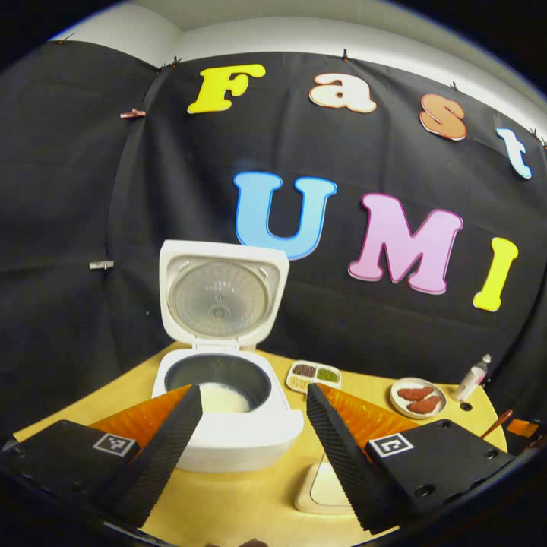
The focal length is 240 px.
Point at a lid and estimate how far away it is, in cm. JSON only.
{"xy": [221, 278], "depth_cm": 45.3}
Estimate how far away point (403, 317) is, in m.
0.685
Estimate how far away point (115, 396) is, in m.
0.453
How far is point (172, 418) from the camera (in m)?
0.098
